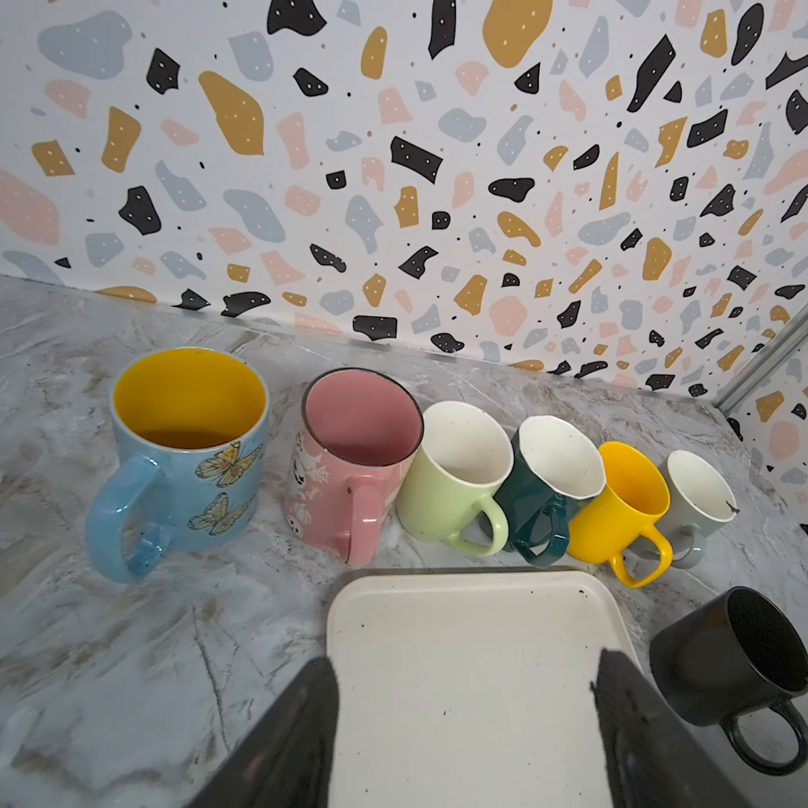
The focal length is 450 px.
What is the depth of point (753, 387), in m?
0.829
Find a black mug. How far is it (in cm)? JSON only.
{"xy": [728, 658], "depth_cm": 36.0}
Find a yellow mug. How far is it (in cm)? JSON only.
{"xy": [620, 517], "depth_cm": 41.1}
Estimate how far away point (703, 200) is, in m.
0.562
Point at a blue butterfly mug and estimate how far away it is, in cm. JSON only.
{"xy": [189, 396], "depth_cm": 31.5}
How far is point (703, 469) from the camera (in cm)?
48.5
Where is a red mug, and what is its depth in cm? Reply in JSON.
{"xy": [359, 416], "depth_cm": 36.4}
